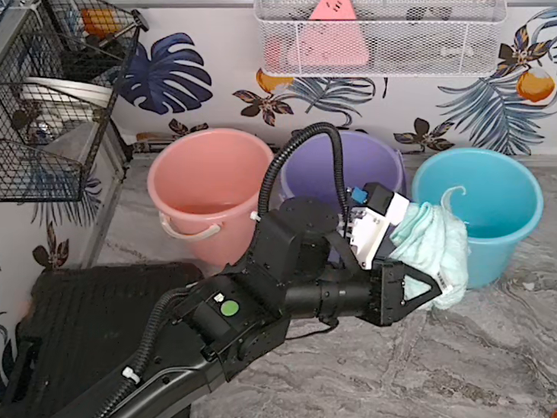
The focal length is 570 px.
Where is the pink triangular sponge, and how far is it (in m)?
(331, 36), 0.924 m
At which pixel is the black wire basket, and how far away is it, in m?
(30, 119), 0.850 m
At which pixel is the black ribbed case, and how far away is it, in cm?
(75, 327), 89.6 cm
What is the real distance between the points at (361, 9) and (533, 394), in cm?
69.6
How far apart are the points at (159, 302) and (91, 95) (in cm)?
48.2
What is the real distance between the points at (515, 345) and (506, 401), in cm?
10.4
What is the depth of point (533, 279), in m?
1.055
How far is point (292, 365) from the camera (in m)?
0.943
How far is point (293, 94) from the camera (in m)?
1.150
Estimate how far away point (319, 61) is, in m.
0.919
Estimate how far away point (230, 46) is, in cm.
104.7
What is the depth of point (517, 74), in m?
1.104
